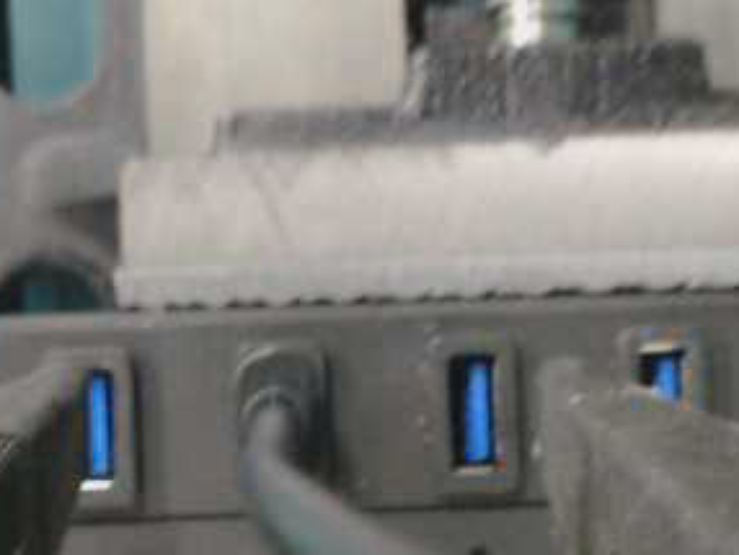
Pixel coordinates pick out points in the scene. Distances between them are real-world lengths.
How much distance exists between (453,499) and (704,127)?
49 mm

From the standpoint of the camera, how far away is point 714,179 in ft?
0.611

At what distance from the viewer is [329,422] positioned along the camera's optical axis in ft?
0.596

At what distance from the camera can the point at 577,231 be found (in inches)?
7.30

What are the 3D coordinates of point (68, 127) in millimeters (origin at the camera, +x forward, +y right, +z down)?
(228, -41, -20)

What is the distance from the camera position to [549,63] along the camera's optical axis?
0.634ft

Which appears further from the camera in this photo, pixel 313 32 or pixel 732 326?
pixel 313 32

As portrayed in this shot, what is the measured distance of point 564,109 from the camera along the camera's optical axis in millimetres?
192

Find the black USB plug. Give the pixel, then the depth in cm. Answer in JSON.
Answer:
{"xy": [277, 388], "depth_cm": 17.9}

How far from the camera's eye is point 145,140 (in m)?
0.213

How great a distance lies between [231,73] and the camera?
0.689 ft

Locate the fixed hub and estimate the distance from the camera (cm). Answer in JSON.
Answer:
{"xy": [378, 453], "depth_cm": 18.1}

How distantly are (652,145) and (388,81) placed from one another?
0.039m

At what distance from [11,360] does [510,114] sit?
62 mm

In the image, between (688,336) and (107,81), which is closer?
(688,336)

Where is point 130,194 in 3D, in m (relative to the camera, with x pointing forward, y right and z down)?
(0.183, -0.026, -0.009)

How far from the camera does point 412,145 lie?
0.609 ft

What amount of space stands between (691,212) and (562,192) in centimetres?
1.4
